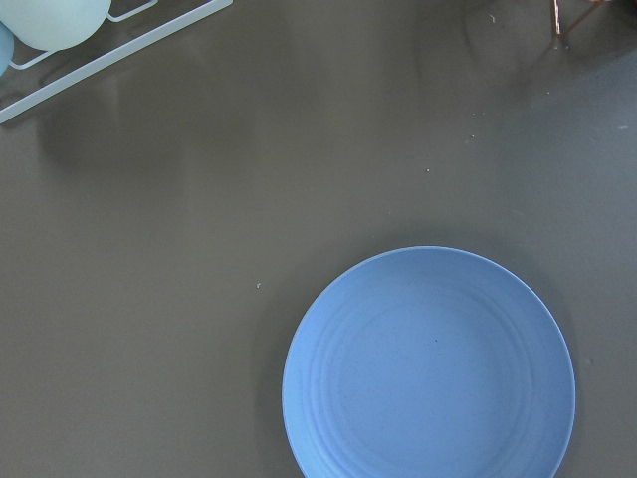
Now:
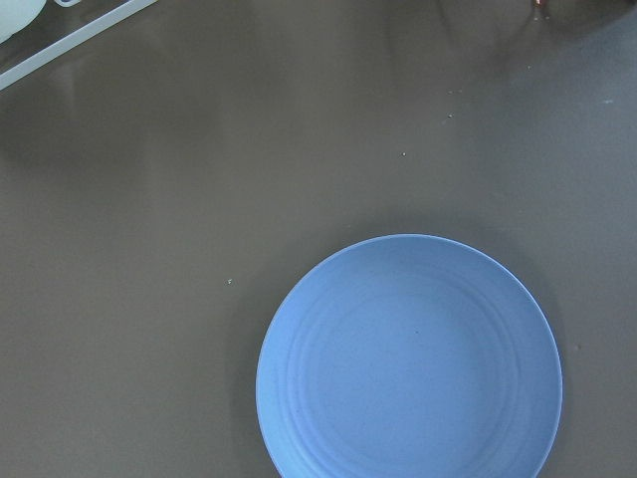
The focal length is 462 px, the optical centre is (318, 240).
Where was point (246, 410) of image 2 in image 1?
[270, 410]
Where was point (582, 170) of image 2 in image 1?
[597, 192]
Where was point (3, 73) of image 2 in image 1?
[53, 81]
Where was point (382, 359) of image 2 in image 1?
[402, 366]
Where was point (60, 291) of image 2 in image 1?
[97, 289]
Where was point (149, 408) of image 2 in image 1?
[177, 405]
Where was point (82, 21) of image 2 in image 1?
[129, 36]
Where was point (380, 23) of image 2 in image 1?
[409, 47]
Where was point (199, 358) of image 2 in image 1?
[227, 359]
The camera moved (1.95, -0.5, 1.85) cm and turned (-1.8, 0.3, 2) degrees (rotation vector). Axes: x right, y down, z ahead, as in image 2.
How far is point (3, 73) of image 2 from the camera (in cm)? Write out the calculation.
Match in image 1: (53, 81)
Lens distortion: small
Without the rotation = (53, 81) rotated by (1.8, -0.3, -2) degrees = (41, 74)
Parallax in x = 41 − 3 = 38 px
Pixels from centre = 41 − 318 = -277 px
Depth = (focal length × move right − pixels from centre × move ahead) / parallax = (462 × 1.95 − (-277) × 1.85) / 38 = (900.9 − (-512.45)) / 38 = 1413.35 / 38 = 37.2 cm
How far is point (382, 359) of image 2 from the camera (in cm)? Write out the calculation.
Match in image 1: (402, 366)
Lens distortion: small
Without the rotation = (402, 366) rotated by (1.8, -0.3, -2) degrees = (403, 347)
Parallax in x = 403 − 382 = 21 px
Pixels from centre = 403 − 318 = 85 px
Depth = (focal length × move right − pixels from centre × move ahead) / parallax = (462 × 1.95 − 85 × 1.85) / 21 = (900.9 − 157.25) / 21 = 743.65 / 21 = 35.4 cm
